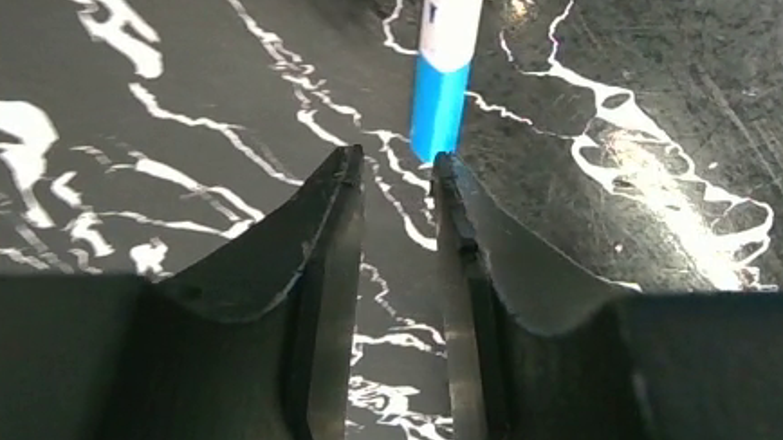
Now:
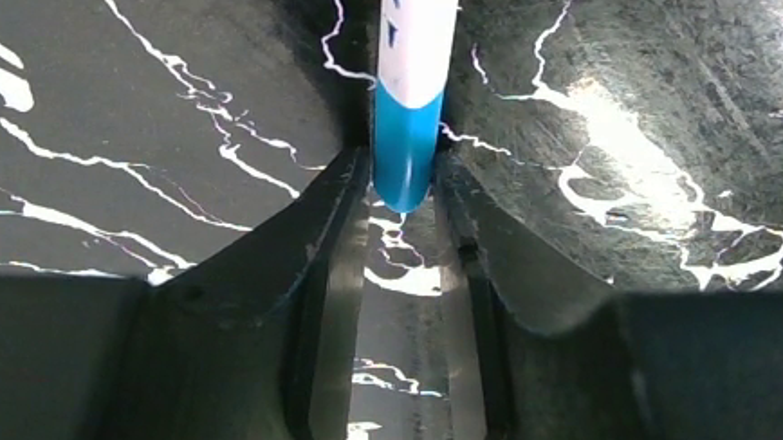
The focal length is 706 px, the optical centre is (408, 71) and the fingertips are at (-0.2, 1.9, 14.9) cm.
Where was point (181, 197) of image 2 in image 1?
[265, 156]
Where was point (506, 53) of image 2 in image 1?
[526, 35]
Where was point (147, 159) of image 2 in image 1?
[241, 121]
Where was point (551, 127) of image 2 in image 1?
[564, 100]
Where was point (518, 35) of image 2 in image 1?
[535, 20]
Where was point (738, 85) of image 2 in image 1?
[715, 66]
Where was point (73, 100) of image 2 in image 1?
[190, 69]
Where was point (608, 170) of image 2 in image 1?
[613, 140]
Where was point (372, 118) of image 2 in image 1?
[417, 88]
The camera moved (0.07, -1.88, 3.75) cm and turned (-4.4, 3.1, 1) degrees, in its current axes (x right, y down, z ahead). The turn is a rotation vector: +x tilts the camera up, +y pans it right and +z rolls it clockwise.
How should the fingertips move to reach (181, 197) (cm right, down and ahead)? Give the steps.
In image 1: (265, 156)
Lens distortion: small
With the camera's turn undone = (265, 156) rotated by (4.4, -3.1, -1) degrees = (227, 105)
Shift in y = 105 - 197 = -92 px
Pixels from centre = 105 - 71 = 34 px
Depth = (focal length * move down - pixels from centre * move ahead) / shift = (706 * (-1.88) - 34 * 3.75) / (-92) = (-1327.28 - 127.5) / (-92) = -1454.78 / (-92) = 15.8 cm
Right of the camera = (x - centre x) * depth / focal length = (181 - 408) * 15.8 / 706 = -5.1 cm
Down from the camera = (y - centre y) * depth / focal length = (197 - 71) * 15.8 / 706 = 2.8 cm
From the fingertips = (right, down, depth) - fingertips = (-5.1, 2.8, 15.8) - (-0.2, 1.9, 14.9) = (-4.9, 0.9, 0.9) cm
Between the fingers? maybe
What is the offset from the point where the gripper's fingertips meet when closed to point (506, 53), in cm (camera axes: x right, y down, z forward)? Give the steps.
In image 1: (526, 35)
Lens distortion: small
With the camera's turn undone = (526, 35) rotated by (4.4, -3.1, -1) degrees = (487, -21)
Shift in y = -21 - 53 = -74 px
Pixels from centre = -21 - 71 = -92 px
Depth = (focal length * move down - pixels from centre * move ahead) / shift = (706 * (-1.88) - (-92) * 3.75) / (-74) = (-1327.28 - (-345)) / (-74) = -982.28 / (-74) = 13.3 cm
Right of the camera = (x - centre x) * depth / focal length = (506 - 408) * 13.3 / 706 = 1.8 cm
Down from the camera = (y - centre y) * depth / focal length = (53 - 71) * 13.3 / 706 = -0.3 cm
From the fingertips = (right, down, depth) - fingertips = (1.8, -0.3, 13.3) - (-0.2, 1.9, 14.9) = (2.0, -2.2, -1.6) cm
Between the fingers? no
